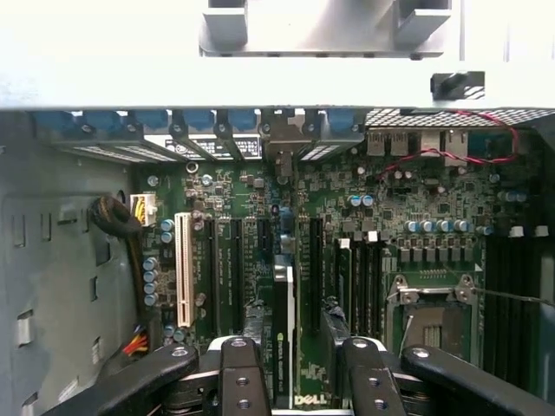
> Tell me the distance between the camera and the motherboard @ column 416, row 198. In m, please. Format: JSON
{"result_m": 0.271}
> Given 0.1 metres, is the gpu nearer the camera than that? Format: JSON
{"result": false}
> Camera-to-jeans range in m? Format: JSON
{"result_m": null}
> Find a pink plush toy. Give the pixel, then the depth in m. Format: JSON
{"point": null, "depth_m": null}
